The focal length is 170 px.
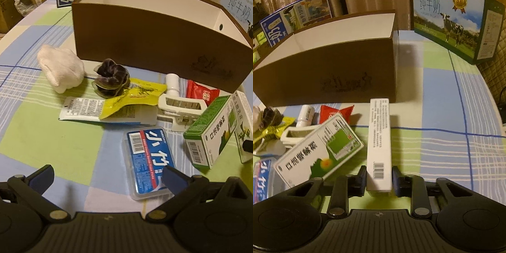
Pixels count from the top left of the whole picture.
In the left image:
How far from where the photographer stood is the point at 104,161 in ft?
0.690

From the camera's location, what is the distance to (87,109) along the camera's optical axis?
0.785 feet

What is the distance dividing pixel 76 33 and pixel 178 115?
21.4 centimetres

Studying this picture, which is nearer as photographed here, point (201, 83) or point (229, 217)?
point (229, 217)

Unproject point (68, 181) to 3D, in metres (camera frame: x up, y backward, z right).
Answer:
(-0.068, -0.190, -0.070)

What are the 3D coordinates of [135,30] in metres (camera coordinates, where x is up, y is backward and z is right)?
(0.149, -0.233, 0.018)

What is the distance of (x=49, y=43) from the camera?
0.318m

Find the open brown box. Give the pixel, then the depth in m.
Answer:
[158,50], 0.261 m

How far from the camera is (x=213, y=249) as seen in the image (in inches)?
1.53

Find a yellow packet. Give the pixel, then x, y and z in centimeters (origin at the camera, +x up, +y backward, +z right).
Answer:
(133, 95), at (4.0, -21.6, 0.9)

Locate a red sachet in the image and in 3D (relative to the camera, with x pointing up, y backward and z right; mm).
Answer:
(202,93), at (57, -269, 133)

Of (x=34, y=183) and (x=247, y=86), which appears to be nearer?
(x=34, y=183)

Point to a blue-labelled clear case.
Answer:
[146,159]

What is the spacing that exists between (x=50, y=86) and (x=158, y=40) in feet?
0.642

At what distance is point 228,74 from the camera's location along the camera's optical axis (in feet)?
0.898

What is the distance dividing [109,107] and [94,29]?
133mm

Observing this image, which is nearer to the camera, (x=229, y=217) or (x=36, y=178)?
(x=229, y=217)

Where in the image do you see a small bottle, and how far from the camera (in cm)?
(173, 81), 26.4 cm

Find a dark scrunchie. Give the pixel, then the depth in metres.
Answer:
(111, 77), 0.237 metres

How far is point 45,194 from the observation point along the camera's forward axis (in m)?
0.176

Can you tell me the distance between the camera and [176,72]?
0.297 meters

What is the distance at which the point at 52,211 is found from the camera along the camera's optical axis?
0.059 metres

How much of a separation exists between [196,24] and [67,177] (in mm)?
280
